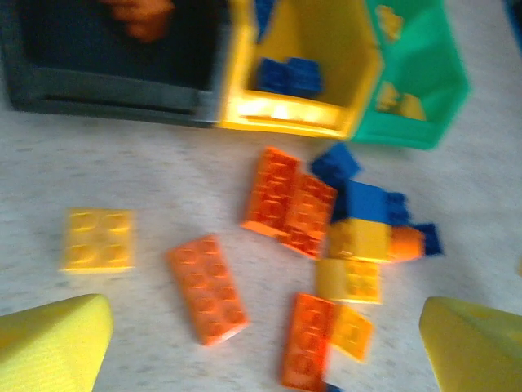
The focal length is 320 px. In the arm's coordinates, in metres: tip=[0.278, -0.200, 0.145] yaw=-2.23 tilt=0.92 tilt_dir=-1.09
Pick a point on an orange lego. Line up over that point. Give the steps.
Orange lego: at (201, 273)
Going straight down, the gripper lands at: (168, 308)
Offset right in the image ~ 0.015 m
Offset up in the image ~ 0.020 m
Image right, in the arm's axes = (cos(yaw), sin(yaw)) = (cos(-2.23), sin(-2.23)) = (-0.612, -0.790)
Image up, in the arm's axes = (-sin(yaw), cos(yaw)) = (0.790, -0.612)
Move = offset right * image right + offset up * image up = 0.015 * (-0.612, -0.790) + 0.020 * (0.790, -0.612) = (0.007, -0.024) m
Target = tip + move = (0.278, -0.200) + (0.007, -0.024) = (0.285, -0.224) m
Distance to move = sqrt(0.007**2 + (-0.024)**2) = 0.025 m
Already lined up (within 0.02 m)? 0.025 >= 0.02, so no
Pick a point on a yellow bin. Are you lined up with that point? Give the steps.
Yellow bin: at (327, 32)
Going straight down, the gripper lands at: (168, 308)
Offset right in the image ~ 0.108 m
Offset up in the image ~ 0.237 m
Image right, in the arm's axes = (cos(yaw), sin(yaw)) = (cos(-2.23), sin(-2.23)) = (-0.612, -0.790)
Image up, in the arm's axes = (-sin(yaw), cos(yaw)) = (0.790, -0.612)
Move = offset right * image right + offset up * image up = 0.108 * (-0.612, -0.790) + 0.237 * (0.790, -0.612) = (0.121, -0.230) m
Target = tip + move = (0.278, -0.200) + (0.121, -0.230) = (0.399, -0.430) m
Distance to move = sqrt(0.121**2 + (-0.230)**2) = 0.260 m
Lined up (within 0.02 m)? 0.260 >= 0.02, so no
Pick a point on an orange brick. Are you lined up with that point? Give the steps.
Orange brick: at (269, 206)
Going straight down, the gripper lands at: (168, 308)
Offset right in the image ~ 0.063 m
Offset up in the image ~ 0.072 m
Image right, in the arm's axes = (cos(yaw), sin(yaw)) = (cos(-2.23), sin(-2.23)) = (-0.612, -0.790)
Image up, in the arm's axes = (-sin(yaw), cos(yaw)) = (0.790, -0.612)
Move = offset right * image right + offset up * image up = 0.063 * (-0.612, -0.790) + 0.072 * (0.790, -0.612) = (0.018, -0.094) m
Target = tip + move = (0.278, -0.200) + (0.018, -0.094) = (0.296, -0.294) m
Distance to move = sqrt(0.018**2 + (-0.094)**2) = 0.096 m
Lined up (within 0.02 m)? 0.096 >= 0.02, so no
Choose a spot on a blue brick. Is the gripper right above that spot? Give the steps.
Blue brick: at (305, 81)
Going straight down, the gripper lands at: (168, 308)
Offset right in the image ~ 0.093 m
Offset up in the image ~ 0.188 m
Image right, in the arm's axes = (cos(yaw), sin(yaw)) = (cos(-2.23), sin(-2.23)) = (-0.612, -0.790)
Image up, in the arm's axes = (-sin(yaw), cos(yaw)) = (0.790, -0.612)
Move = offset right * image right + offset up * image up = 0.093 * (-0.612, -0.790) + 0.188 * (0.790, -0.612) = (0.092, -0.189) m
Target = tip + move = (0.278, -0.200) + (0.092, -0.189) = (0.370, -0.389) m
Distance to move = sqrt(0.092**2 + (-0.189)**2) = 0.210 m
Lined up (within 0.02 m)? 0.210 >= 0.02, so no
